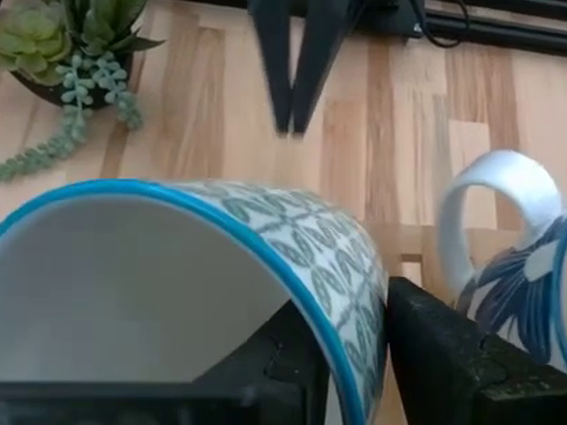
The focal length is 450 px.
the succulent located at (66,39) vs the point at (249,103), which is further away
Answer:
point at (249,103)
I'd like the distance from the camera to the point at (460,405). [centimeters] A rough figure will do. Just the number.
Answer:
7
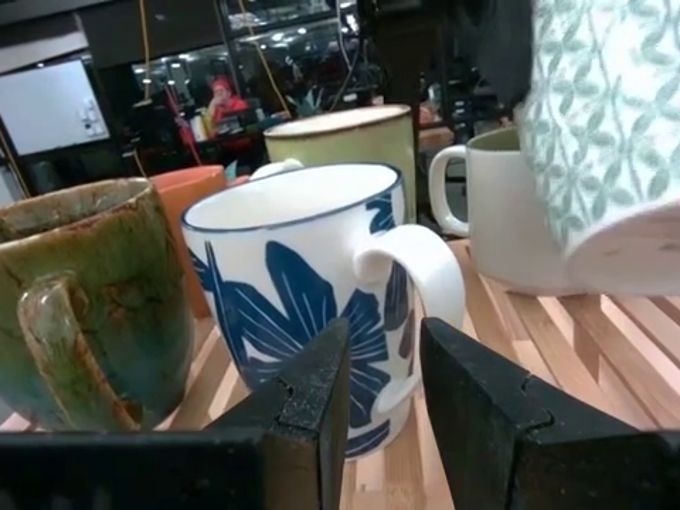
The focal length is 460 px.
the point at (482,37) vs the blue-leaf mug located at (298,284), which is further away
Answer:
point at (482,37)
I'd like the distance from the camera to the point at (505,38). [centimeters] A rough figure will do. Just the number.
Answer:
18
